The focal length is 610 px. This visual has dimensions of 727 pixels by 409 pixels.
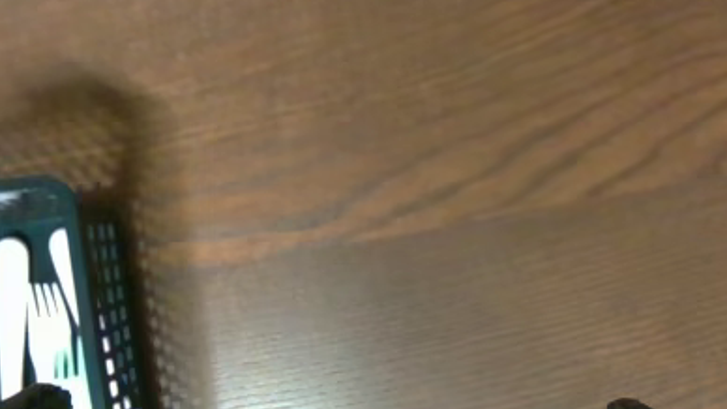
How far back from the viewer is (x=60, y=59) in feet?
1.25

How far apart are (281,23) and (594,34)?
0.19 metres

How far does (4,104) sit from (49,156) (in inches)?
1.82

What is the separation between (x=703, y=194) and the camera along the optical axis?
14.33 inches

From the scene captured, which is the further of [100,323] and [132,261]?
[132,261]

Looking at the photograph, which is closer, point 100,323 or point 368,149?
point 100,323

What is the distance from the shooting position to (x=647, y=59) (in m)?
0.37

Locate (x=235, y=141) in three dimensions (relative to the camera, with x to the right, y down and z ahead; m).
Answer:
(-0.080, -0.039, 0.375)

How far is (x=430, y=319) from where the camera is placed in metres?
0.37

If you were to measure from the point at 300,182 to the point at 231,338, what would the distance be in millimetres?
106

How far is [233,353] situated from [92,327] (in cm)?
10.4

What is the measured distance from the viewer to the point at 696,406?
362mm

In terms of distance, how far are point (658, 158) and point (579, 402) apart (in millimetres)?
151

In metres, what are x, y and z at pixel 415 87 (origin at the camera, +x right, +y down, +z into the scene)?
(0.031, -0.071, 0.371)

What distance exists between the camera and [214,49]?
376 mm

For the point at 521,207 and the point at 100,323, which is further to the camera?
the point at 521,207

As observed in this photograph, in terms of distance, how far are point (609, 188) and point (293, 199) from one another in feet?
0.62

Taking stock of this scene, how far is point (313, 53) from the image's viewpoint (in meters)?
0.37

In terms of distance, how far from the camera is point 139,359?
1.203ft

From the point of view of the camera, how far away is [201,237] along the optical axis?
374 mm

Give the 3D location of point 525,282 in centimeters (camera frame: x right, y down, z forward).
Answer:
(9.6, 4.6, 36.7)
